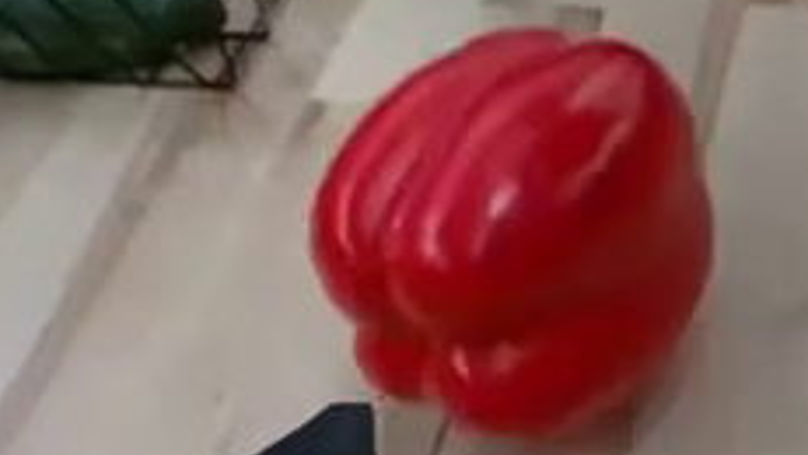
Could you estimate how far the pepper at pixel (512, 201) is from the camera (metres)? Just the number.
0.205
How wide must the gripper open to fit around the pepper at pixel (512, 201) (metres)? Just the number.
0.080
